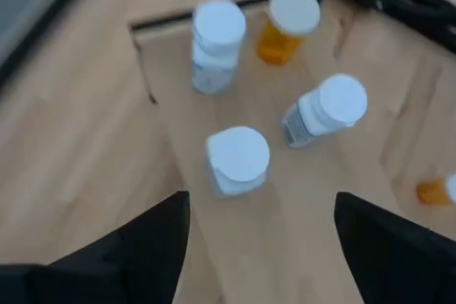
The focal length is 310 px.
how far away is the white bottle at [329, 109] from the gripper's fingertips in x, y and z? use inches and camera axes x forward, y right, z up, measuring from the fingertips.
(4.8, 2.3, 2.1)
